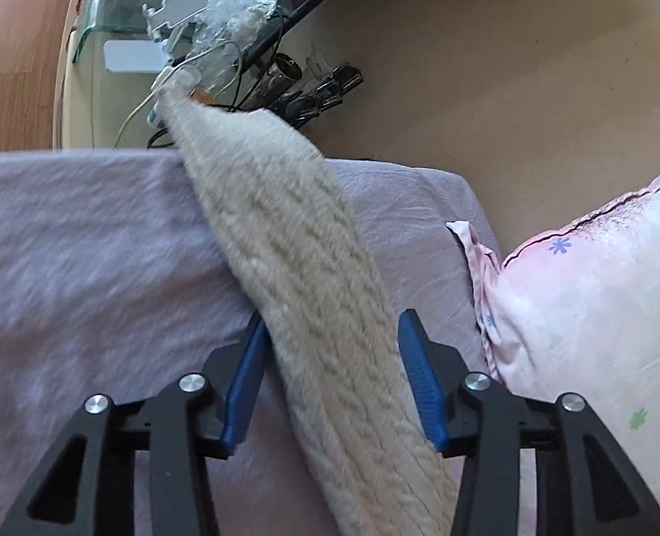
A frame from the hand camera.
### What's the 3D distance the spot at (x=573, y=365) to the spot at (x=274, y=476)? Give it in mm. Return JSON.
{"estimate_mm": 256}

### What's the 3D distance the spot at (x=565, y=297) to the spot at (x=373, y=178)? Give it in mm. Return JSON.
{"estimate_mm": 198}

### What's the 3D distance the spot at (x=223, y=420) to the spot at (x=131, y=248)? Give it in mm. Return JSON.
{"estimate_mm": 59}

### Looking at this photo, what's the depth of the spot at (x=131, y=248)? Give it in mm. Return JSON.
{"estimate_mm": 91}

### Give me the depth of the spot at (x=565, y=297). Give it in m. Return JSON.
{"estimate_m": 0.24}

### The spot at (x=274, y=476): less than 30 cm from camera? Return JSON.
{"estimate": true}

